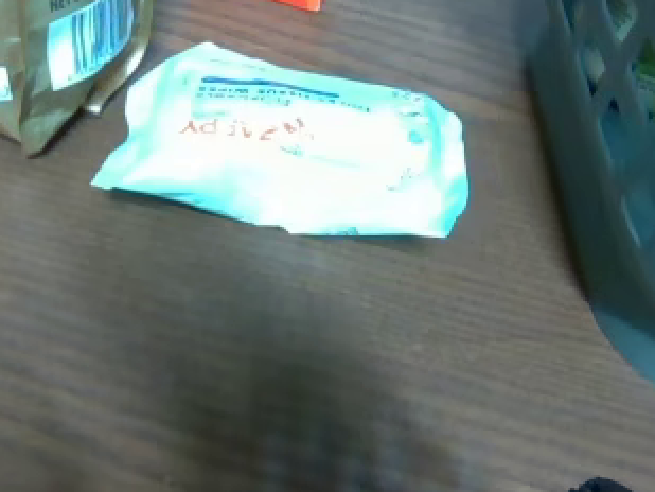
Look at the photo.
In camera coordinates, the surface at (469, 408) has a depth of 0.226m.
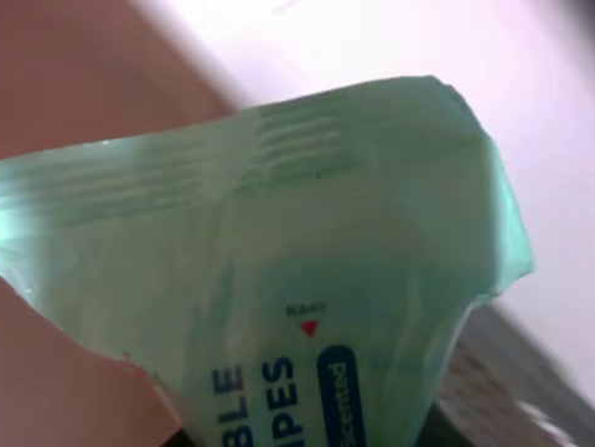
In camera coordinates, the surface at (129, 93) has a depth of 0.522m.
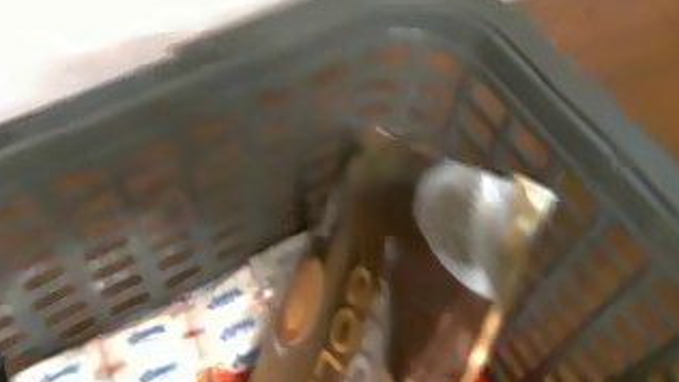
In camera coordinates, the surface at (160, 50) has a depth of 0.621m.
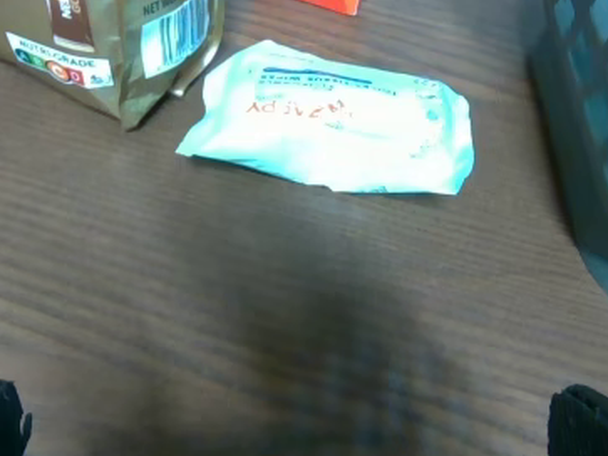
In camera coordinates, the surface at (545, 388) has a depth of 0.212m.
